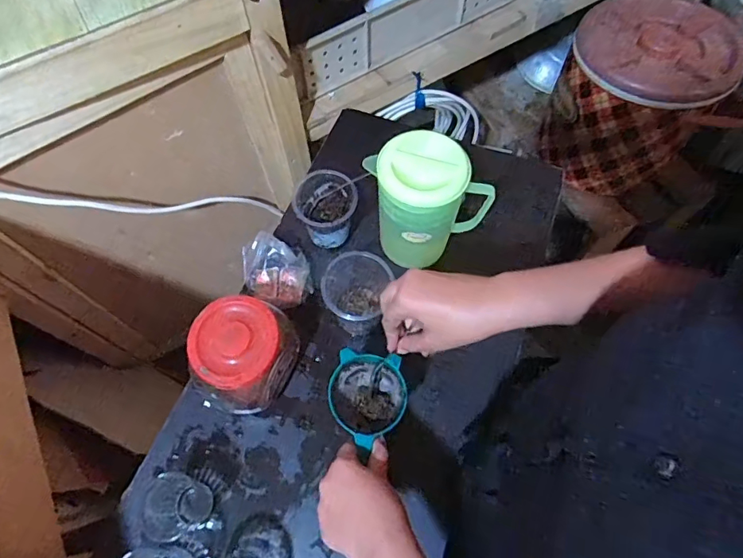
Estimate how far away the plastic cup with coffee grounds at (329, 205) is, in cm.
69.8
